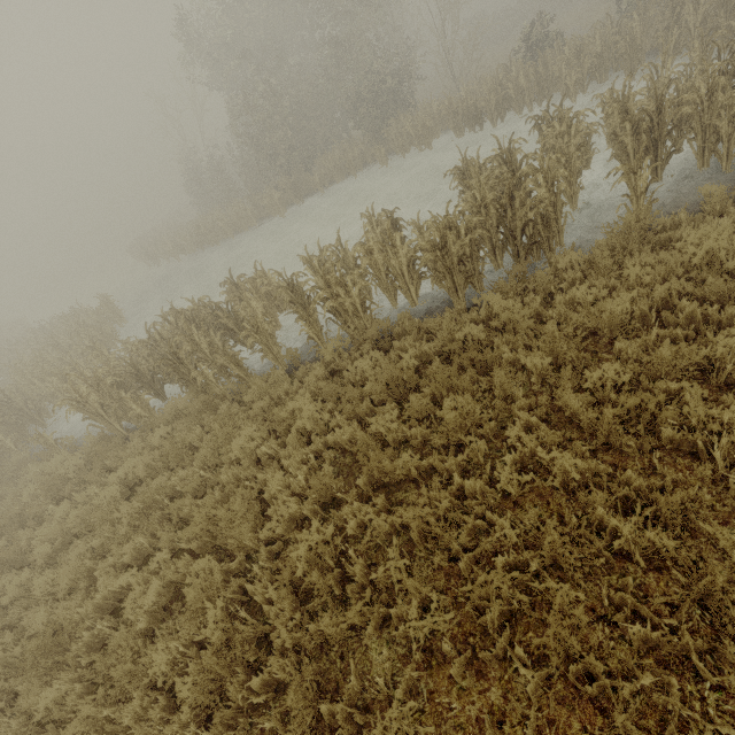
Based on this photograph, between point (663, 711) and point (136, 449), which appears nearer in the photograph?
point (663, 711)

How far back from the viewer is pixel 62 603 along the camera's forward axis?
5895 millimetres

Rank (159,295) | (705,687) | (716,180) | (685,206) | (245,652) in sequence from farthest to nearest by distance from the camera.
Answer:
1. (159,295)
2. (716,180)
3. (685,206)
4. (245,652)
5. (705,687)

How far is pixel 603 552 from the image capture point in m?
3.54

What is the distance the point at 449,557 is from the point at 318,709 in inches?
78.3

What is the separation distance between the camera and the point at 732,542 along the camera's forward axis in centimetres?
306

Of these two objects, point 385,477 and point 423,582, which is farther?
point 385,477

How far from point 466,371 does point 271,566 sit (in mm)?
3991

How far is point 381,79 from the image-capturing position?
827 inches

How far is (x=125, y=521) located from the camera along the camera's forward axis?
21.5 ft

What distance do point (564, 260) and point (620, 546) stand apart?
5014 mm

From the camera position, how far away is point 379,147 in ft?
68.6

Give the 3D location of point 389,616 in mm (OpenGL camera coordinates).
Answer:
(247, -2746, -4059)

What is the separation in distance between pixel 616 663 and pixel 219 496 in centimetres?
562

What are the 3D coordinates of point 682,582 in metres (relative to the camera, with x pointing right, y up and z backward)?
(2.77, -1.90, -3.23)

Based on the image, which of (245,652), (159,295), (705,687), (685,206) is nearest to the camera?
(705,687)

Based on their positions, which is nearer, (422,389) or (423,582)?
(423,582)

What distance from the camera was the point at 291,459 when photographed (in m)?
5.96

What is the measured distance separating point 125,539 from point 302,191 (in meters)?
24.6

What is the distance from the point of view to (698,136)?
23.9 ft

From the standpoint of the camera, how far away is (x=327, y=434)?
621 centimetres

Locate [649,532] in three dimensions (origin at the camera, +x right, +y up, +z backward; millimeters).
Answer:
(2423, -1416, -3158)
